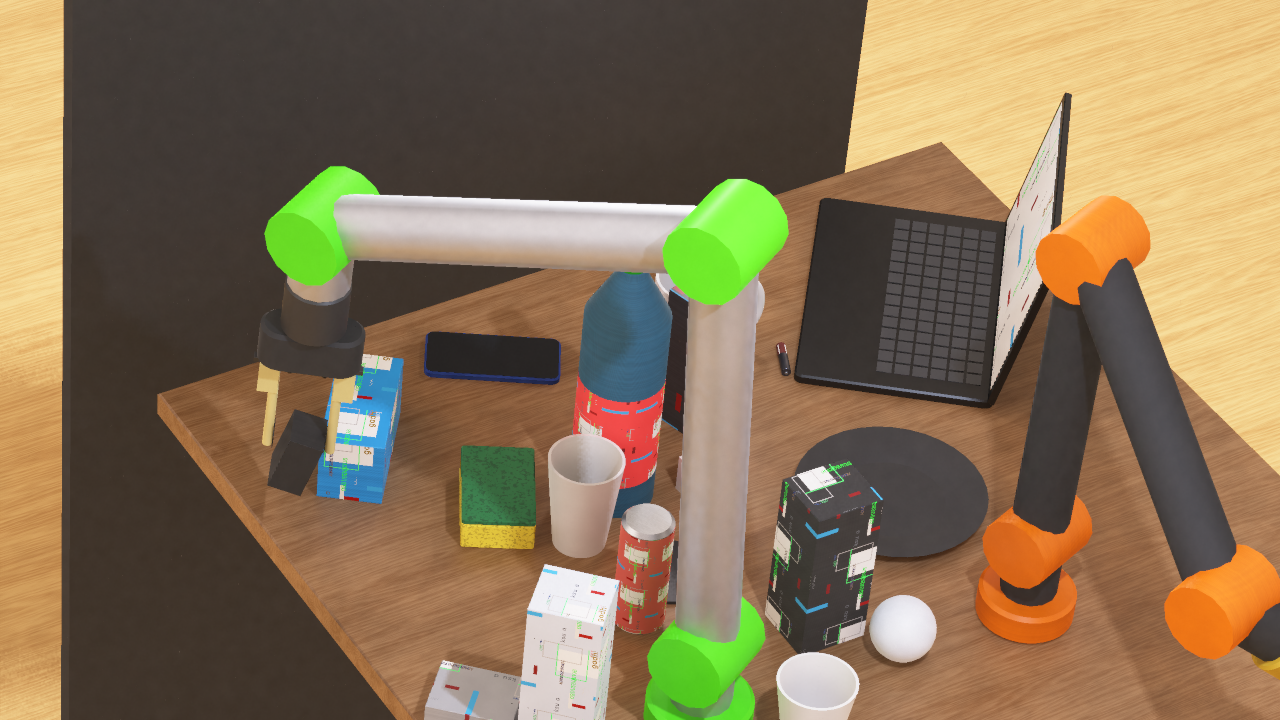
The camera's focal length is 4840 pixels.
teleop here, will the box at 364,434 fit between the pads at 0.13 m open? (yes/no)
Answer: yes
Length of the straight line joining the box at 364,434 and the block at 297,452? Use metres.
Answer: 0.13
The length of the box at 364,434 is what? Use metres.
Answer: 0.16
